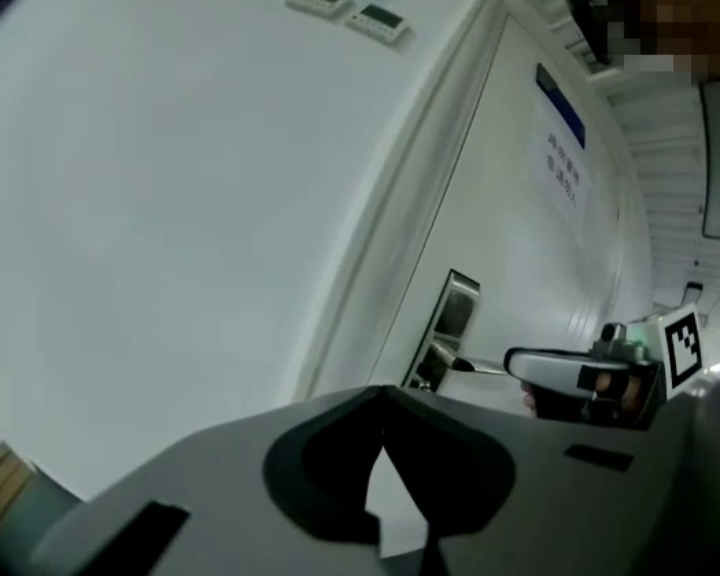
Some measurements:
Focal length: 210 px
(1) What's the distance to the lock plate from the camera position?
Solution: The lock plate sits about 30.4 cm away.
